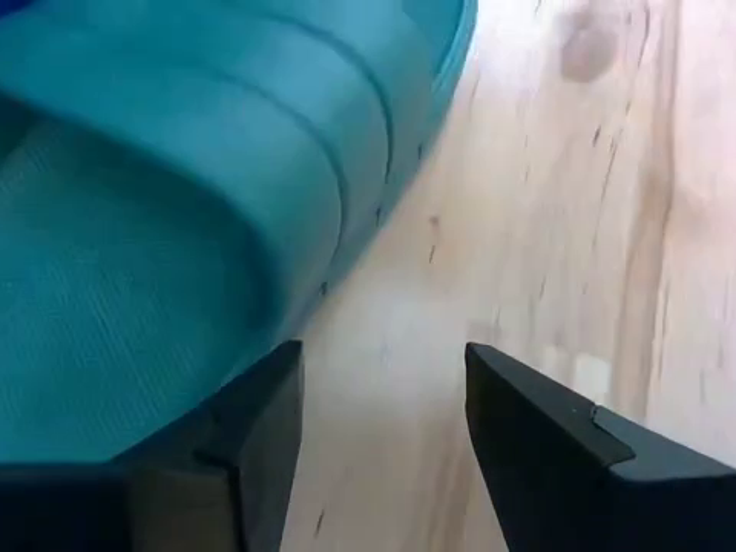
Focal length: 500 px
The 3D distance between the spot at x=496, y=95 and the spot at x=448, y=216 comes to 4.9 cm.
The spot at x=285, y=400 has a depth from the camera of 8.2 cm.
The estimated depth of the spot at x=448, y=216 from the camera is 15.4 cm.
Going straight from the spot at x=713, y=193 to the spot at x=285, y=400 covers 14.9 cm.
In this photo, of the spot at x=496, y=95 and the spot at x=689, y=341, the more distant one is the spot at x=496, y=95.
